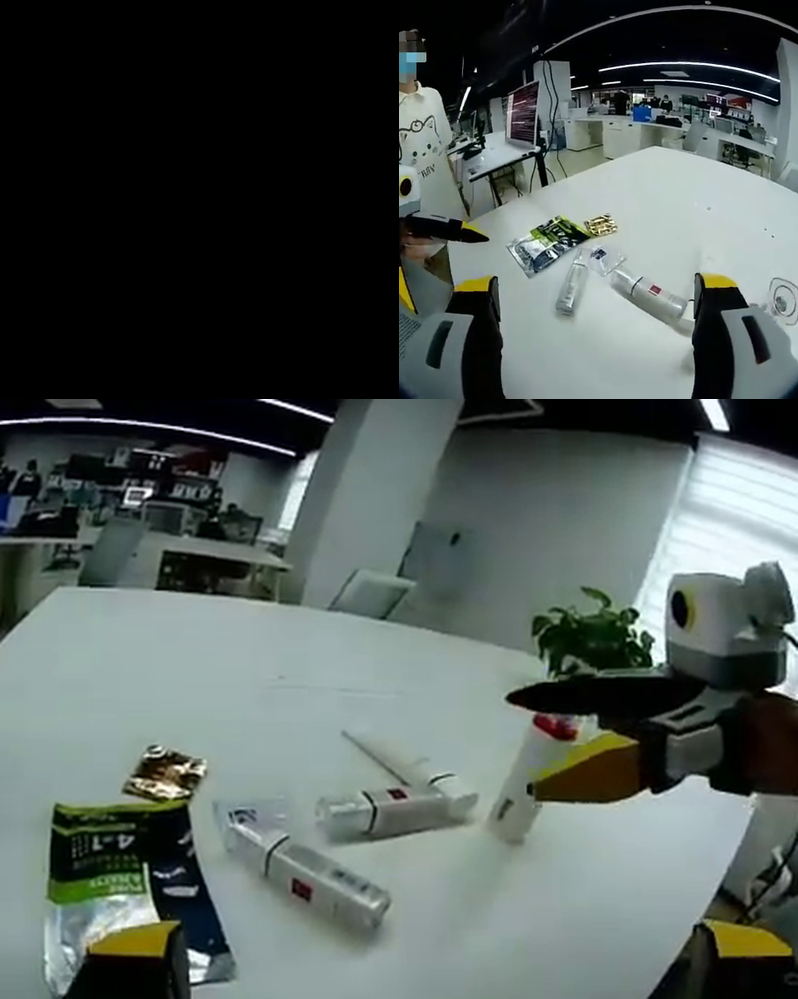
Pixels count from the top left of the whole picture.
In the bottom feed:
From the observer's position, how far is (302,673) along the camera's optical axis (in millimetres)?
661

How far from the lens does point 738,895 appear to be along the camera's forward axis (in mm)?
1620

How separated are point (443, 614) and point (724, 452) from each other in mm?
2764

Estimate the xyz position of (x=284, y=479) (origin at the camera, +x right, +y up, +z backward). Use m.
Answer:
(-1.987, 3.678, -6.049)

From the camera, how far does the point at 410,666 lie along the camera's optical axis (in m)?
0.904

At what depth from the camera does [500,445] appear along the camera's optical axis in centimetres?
327.0

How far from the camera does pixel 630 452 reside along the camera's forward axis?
231.9 cm

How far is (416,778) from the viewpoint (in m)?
0.419

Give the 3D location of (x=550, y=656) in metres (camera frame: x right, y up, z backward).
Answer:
(0.425, 0.128, -1.106)

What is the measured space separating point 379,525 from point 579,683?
303.2cm

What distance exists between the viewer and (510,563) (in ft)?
10.266

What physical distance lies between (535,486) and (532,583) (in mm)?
902

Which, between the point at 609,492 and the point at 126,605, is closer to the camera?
the point at 126,605

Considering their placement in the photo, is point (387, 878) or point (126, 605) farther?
point (126, 605)

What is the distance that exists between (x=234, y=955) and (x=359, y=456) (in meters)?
3.088

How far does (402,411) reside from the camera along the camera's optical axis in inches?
101.28

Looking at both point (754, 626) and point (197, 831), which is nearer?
point (754, 626)
